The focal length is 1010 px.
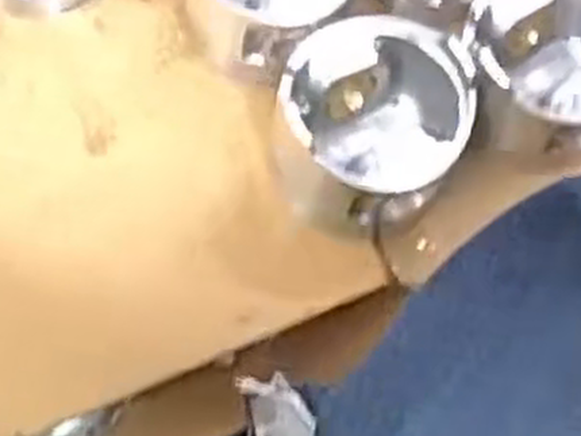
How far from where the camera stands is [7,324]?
23.74 inches

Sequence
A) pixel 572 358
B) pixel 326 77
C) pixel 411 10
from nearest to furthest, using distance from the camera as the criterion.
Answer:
pixel 572 358
pixel 326 77
pixel 411 10

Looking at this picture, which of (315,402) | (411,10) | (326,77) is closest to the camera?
(315,402)

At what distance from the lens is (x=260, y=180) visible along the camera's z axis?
647 mm

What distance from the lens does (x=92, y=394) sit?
0.590 meters

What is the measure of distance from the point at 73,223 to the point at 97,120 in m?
0.073

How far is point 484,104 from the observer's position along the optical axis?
60.7 centimetres

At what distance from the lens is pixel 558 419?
328mm

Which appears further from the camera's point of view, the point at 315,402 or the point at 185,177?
the point at 185,177

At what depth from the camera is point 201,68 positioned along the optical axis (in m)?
0.673

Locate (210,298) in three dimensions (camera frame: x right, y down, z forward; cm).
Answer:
(-4.9, 4.9, 60.9)

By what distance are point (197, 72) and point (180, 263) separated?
0.137 m

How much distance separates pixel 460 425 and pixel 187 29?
1.350 feet

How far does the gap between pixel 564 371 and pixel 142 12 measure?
17.20 inches

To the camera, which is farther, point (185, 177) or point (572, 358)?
point (185, 177)

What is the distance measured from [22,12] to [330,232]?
0.253 meters

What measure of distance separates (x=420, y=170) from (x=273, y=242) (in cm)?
10.6

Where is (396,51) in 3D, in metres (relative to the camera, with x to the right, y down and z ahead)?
(0.065, -0.102, 0.624)

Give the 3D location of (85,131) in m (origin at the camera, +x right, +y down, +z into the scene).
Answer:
(-0.133, -0.056, 0.653)

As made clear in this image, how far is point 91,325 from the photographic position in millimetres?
604

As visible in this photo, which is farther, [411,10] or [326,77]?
[411,10]

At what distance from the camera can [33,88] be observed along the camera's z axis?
66.1 centimetres

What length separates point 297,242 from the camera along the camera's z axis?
24.94 inches
